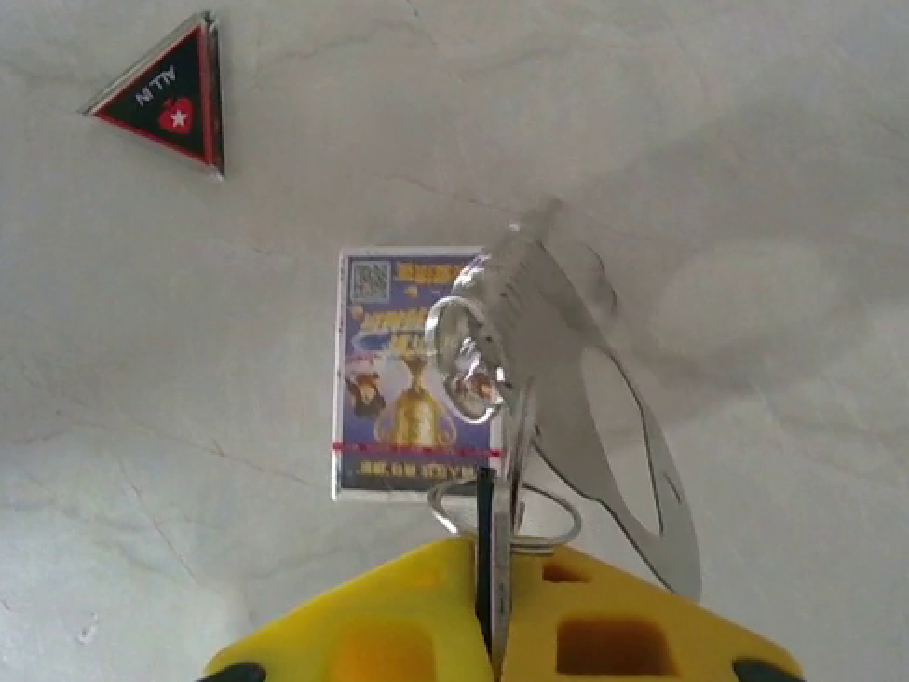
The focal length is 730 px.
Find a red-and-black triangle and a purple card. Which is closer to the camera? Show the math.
Red-and-black triangle: at (172, 92), depth ≈ 29.2 cm
Purple card: at (395, 381), depth ≈ 25.3 cm
Depths: 25.3 < 29.2
Answer: purple card
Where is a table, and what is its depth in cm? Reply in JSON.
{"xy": [865, 82], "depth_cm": 24.9}
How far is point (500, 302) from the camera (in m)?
0.25
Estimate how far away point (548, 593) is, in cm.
7.6
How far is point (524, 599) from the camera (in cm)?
7.5
